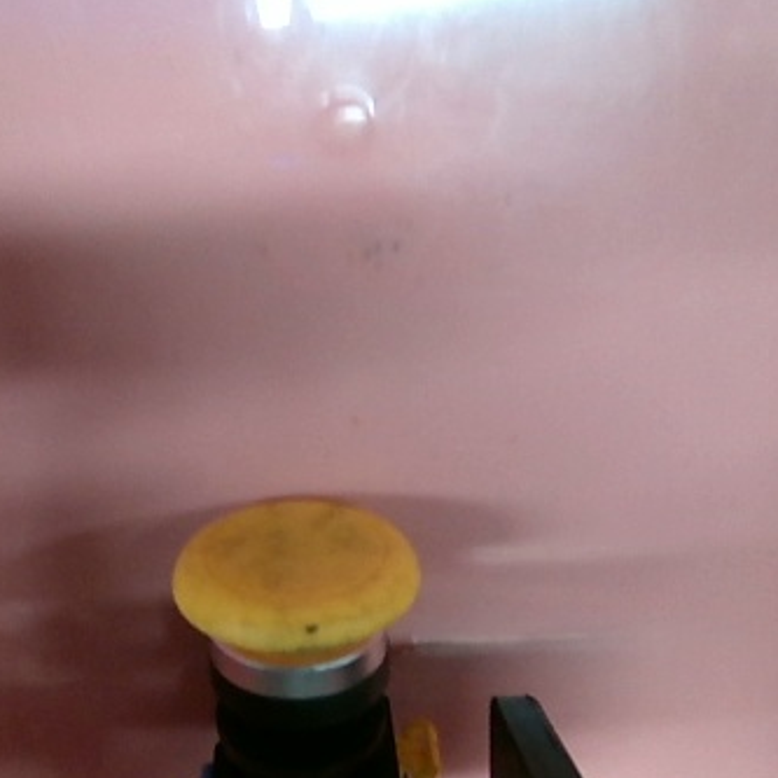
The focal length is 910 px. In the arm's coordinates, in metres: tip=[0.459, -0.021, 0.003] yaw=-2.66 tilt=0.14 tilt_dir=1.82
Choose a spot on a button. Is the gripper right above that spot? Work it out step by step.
Button: at (302, 734)
Going straight down, the gripper lands at: (228, 729)
Offset right in the image ≈ 0.014 m
Offset up in the image ≈ 0.011 m
Image right, in the arm's axes = (cos(yaw), sin(yaw)) = (cos(-2.66), sin(-2.66)) = (-0.886, -0.463)
Image up, in the arm's axes = (-sin(yaw), cos(yaw)) = (0.463, -0.886)
Move = offset right · image right + offset up · image up = 0.014 · (-0.886, -0.463) + 0.011 · (0.463, -0.886) = (-0.007, -0.016) m
Goal = tip + move = (0.459, -0.021) + (-0.007, -0.016) = (0.452, -0.037) m
Length of the move = √((-0.007)² + (-0.016)²) = 0.017 m
Lined up (within 0.02 m)? 0.017 < 0.02, so yes
